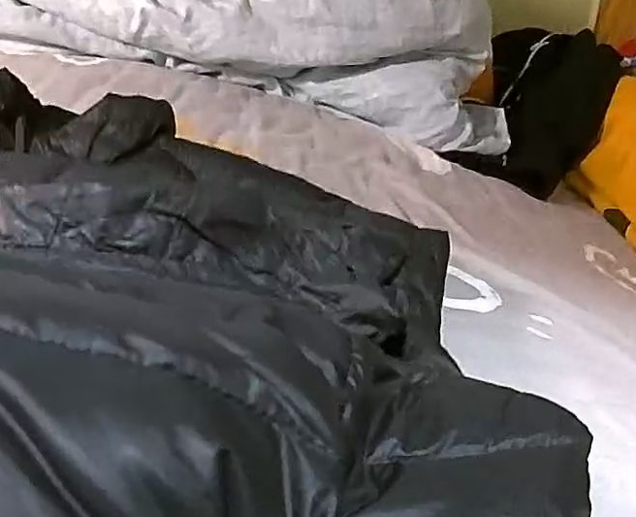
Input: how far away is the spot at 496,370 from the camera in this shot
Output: roughly 0.337 m
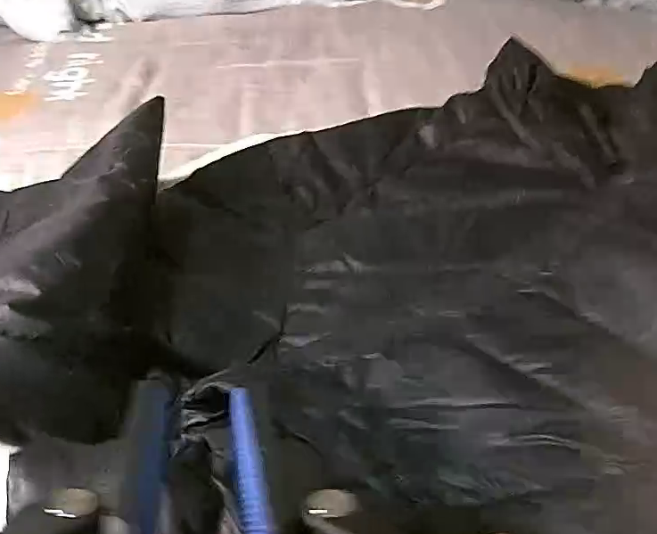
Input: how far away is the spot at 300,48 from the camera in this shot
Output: roughly 0.480 m
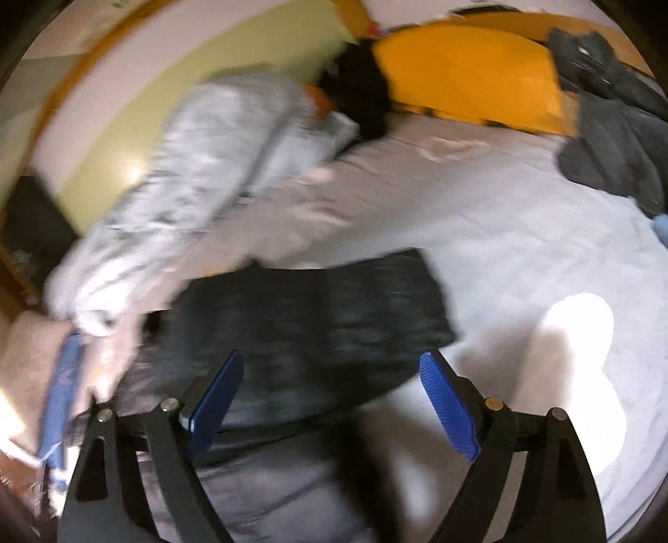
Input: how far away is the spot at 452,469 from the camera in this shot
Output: roughly 0.125 m
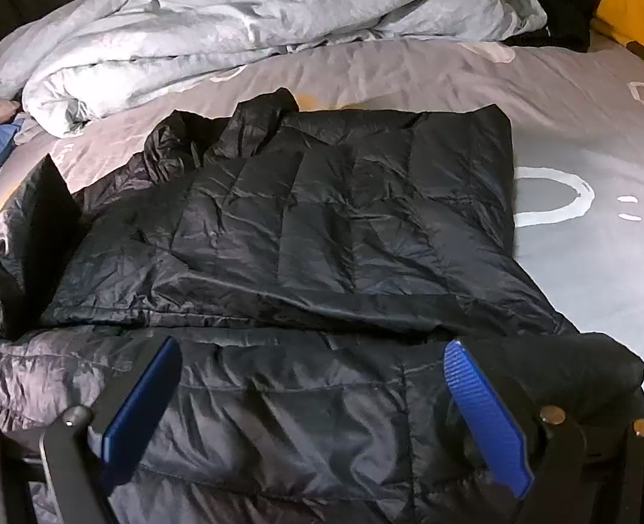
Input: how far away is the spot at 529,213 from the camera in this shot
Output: roughly 0.237 m
